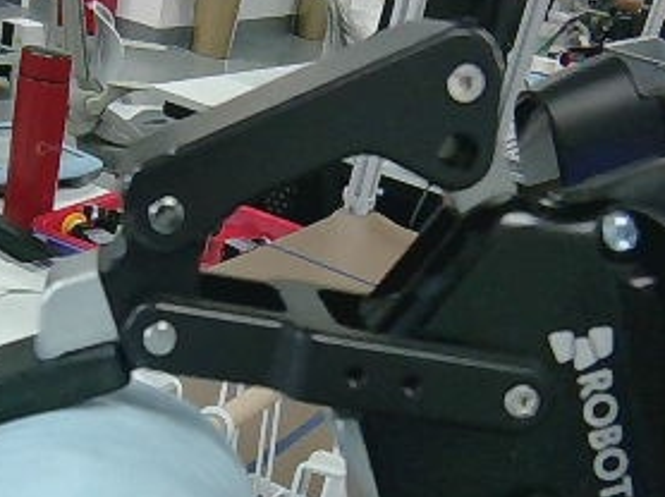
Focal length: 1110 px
Point column 608, row 421 has a depth from the camera of 0.184 m.
In this photo, of point column 13, row 223 and point column 422, row 25, the more distant one is point column 13, row 223.
For point column 290, row 495 versus point column 544, row 244, the deeper object is point column 290, row 495.
